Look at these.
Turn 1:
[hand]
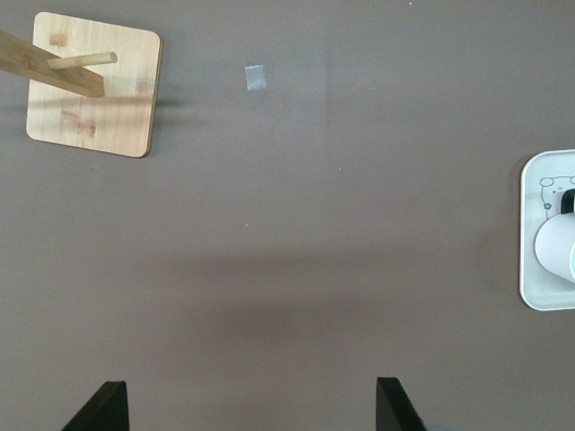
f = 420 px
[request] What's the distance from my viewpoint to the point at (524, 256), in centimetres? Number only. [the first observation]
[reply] 57.6
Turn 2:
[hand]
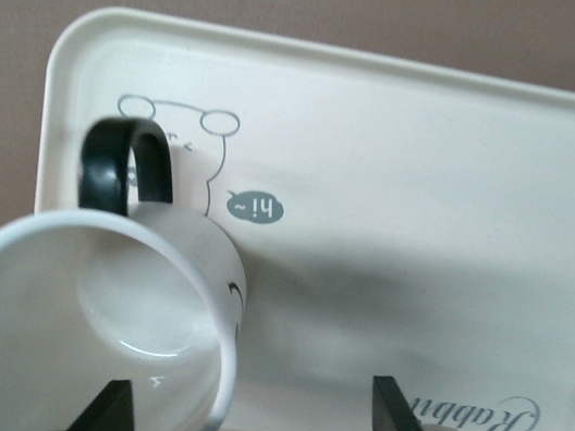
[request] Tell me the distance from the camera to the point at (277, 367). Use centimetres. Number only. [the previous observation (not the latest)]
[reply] 59.1
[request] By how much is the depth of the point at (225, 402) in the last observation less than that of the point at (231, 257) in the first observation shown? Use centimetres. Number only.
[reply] 44.0
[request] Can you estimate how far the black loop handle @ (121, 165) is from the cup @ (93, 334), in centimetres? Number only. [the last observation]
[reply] 10.0
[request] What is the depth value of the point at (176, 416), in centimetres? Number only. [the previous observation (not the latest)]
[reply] 59.9
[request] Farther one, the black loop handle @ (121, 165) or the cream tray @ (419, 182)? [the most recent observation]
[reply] cream tray
